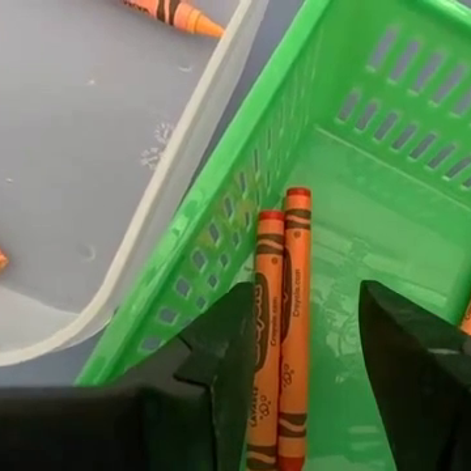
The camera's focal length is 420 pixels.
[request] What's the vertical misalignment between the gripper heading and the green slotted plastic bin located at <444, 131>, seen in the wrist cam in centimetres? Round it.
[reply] up: 4
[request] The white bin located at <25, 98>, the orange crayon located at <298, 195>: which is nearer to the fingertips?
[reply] orange crayon
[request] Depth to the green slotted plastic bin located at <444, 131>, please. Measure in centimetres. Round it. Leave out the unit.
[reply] 13
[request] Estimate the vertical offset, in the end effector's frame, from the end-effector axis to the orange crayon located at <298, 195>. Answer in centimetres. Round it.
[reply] up: 2
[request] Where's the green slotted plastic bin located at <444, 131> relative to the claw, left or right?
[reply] right
